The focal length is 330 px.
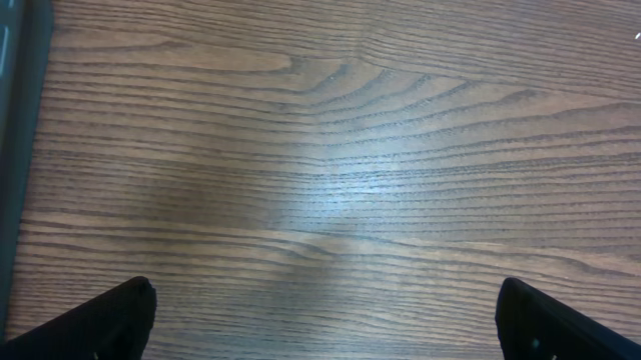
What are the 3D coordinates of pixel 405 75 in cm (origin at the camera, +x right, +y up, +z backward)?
(6.1, 7.8, -23.9)

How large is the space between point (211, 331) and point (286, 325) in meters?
0.05

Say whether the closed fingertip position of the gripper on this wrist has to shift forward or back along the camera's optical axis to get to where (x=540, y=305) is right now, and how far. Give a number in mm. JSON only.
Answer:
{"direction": "back", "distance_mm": 22}

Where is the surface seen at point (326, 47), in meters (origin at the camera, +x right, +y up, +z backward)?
(0.003, 0.097, -0.235)

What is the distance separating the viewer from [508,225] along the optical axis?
24.0 cm

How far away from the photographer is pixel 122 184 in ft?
0.70

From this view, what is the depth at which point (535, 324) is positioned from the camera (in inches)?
2.87

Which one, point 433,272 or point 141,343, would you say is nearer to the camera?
point 141,343

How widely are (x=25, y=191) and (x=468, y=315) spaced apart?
1.022 ft

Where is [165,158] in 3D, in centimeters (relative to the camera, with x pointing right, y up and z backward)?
(-10.5, 1.5, -21.8)

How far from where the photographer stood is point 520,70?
249mm

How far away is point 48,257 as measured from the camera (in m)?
0.21

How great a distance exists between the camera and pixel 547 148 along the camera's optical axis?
9.74 inches

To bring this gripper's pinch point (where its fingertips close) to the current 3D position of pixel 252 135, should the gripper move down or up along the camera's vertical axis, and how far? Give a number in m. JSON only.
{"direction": "up", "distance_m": 0.065}

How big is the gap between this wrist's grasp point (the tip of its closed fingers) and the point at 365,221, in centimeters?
13.8

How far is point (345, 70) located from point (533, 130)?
152 mm

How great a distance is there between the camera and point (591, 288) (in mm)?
244

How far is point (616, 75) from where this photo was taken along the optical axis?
25.8 cm

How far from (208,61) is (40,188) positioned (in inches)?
5.42

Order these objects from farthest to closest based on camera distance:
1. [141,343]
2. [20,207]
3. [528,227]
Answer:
[528,227] → [20,207] → [141,343]

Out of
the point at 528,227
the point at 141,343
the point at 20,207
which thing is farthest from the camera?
the point at 528,227

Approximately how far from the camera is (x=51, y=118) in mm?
213

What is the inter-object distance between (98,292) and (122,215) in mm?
52

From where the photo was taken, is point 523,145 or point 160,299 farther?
point 523,145

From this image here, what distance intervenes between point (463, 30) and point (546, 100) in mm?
85

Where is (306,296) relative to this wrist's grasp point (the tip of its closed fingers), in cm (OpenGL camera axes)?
(-0.9, -4.5, -12.7)

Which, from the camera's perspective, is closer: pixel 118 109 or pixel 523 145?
pixel 118 109
